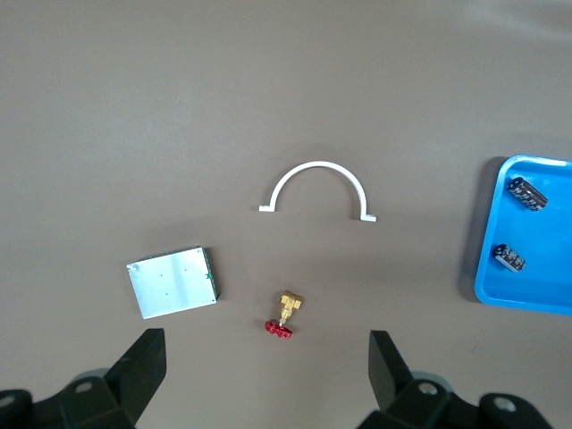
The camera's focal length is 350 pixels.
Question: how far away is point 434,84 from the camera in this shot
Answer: 582 mm

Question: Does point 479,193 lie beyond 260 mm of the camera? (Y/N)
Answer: Y

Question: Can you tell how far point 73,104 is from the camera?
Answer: 570 mm

